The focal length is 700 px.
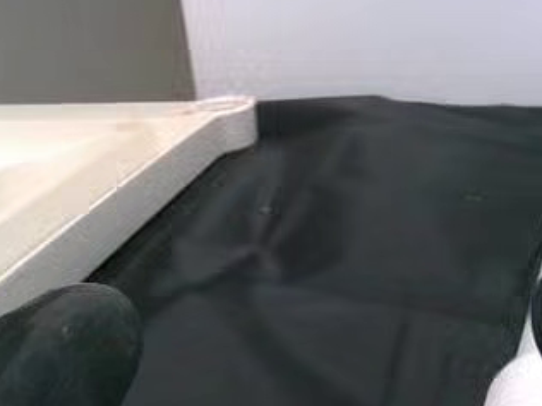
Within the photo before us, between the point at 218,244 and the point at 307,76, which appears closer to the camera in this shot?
the point at 218,244

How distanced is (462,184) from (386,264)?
125 millimetres

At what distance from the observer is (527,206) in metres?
0.411

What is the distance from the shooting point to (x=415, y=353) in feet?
0.900

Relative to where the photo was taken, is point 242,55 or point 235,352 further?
point 242,55

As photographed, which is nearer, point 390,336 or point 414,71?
point 390,336

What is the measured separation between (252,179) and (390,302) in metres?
0.193

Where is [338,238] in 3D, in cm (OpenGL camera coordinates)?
(3.7, -2.0, -38.3)

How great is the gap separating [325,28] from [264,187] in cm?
23.3

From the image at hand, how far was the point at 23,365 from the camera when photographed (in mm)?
71

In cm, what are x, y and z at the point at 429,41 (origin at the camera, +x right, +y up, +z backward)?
(13.7, 13.9, -60.6)

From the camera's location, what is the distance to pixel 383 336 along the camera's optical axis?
11.33 inches

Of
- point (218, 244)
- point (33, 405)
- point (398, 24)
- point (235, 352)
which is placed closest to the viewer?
point (33, 405)

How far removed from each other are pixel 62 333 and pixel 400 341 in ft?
0.732

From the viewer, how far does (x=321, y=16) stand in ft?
2.078

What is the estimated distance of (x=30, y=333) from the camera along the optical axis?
0.247 ft

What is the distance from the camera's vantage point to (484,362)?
267 mm

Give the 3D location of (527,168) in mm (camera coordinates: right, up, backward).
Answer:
(175, 23, -472)

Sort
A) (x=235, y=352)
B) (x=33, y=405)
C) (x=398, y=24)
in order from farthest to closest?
(x=398, y=24), (x=235, y=352), (x=33, y=405)

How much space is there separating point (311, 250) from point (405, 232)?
0.187 feet

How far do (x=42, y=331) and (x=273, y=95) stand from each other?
0.616 metres

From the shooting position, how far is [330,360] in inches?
10.66

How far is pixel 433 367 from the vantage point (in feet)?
0.870
